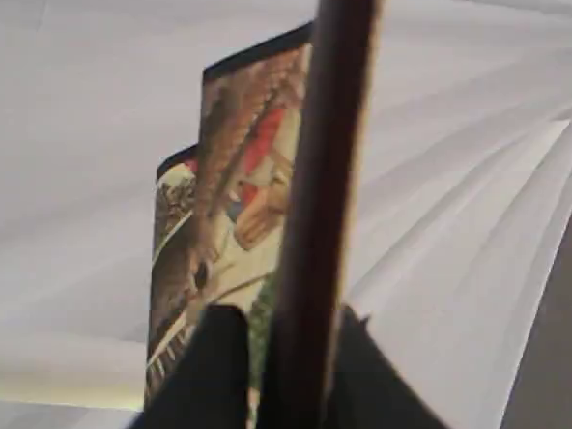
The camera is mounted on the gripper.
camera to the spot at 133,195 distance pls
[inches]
47.2 in
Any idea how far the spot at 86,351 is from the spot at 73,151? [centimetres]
84.6 cm
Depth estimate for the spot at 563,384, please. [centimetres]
237.8 cm
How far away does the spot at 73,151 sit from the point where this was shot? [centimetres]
115.5 cm
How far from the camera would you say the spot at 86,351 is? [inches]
13.6 in
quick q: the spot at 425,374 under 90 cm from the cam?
no
